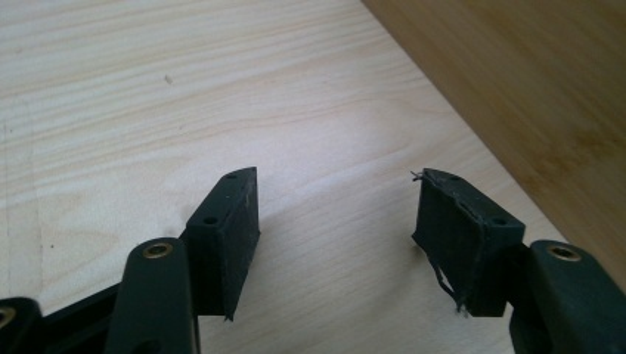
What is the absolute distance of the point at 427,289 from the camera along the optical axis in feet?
0.332

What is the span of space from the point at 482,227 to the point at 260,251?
0.218 ft

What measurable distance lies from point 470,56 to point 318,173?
0.073 meters

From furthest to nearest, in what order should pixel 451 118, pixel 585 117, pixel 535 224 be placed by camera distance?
pixel 451 118 → pixel 535 224 → pixel 585 117

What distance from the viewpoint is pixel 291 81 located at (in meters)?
0.143

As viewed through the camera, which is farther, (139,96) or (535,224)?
(139,96)

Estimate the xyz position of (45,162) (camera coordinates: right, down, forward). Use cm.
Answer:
(-10.0, -0.5, 11.9)

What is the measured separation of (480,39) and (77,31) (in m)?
0.182

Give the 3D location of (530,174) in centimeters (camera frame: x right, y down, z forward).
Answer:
(7.8, -0.1, 11.4)

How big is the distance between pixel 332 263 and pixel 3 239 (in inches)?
4.25

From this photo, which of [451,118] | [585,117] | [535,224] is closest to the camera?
[585,117]

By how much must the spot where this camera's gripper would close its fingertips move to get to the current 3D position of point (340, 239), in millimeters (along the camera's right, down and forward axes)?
(0, 14, -5)

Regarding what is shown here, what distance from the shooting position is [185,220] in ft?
0.360

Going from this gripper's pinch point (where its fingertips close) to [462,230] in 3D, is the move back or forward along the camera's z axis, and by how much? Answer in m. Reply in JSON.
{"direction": "back", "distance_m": 0.040}

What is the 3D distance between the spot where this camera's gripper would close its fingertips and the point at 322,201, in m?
0.006

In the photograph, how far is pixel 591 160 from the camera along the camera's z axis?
0.308ft

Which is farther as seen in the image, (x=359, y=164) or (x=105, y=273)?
(x=359, y=164)

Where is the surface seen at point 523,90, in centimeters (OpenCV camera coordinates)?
(7.0, -2.9, 10.6)

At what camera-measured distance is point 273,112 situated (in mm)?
134

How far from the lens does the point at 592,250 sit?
0.103m

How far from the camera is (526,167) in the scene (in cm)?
11.5

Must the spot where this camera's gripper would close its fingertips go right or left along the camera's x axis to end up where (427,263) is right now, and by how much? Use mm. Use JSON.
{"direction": "right", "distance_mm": 28}

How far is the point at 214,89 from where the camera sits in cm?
14.0

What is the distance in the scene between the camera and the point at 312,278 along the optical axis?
0.102 metres

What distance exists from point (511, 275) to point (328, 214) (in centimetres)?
5.8

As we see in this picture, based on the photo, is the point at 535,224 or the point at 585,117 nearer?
the point at 585,117

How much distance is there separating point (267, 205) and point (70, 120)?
91 millimetres
